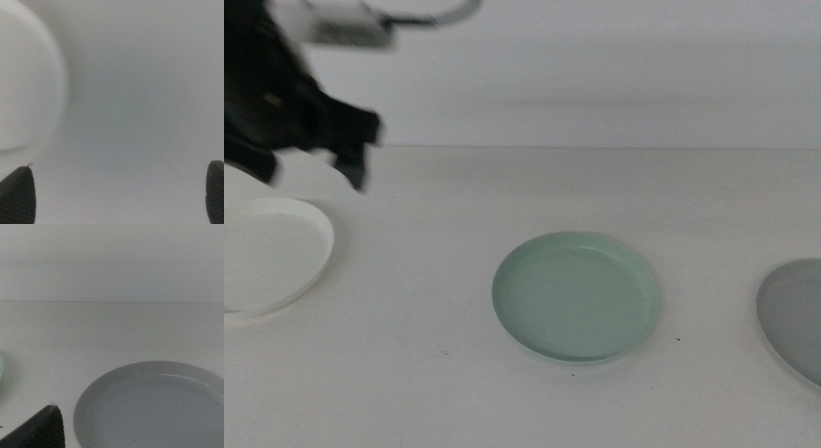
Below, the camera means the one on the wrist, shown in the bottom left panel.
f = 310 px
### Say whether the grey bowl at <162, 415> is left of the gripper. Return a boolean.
false

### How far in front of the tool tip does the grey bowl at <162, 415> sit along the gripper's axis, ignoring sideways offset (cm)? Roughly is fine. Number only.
21

